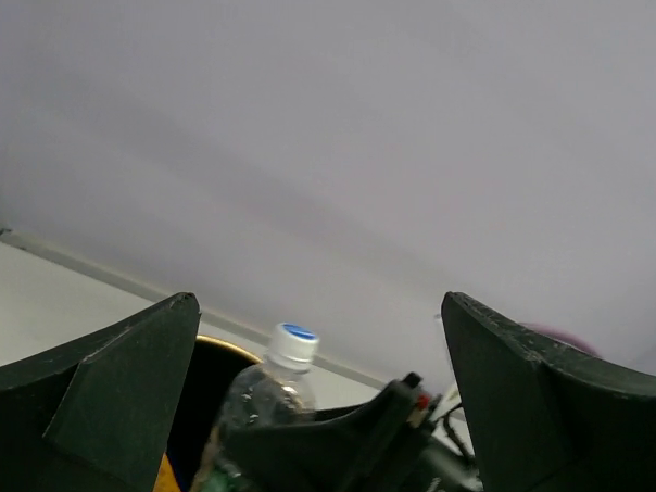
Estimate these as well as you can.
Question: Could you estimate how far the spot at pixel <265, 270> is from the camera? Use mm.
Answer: 719 millimetres

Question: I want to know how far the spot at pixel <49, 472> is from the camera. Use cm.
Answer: 7.3 centimetres

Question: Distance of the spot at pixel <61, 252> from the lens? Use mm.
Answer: 675 millimetres

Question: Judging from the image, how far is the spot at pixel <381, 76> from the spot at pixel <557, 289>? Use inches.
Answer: 20.0 inches

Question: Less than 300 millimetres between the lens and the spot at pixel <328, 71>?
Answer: no

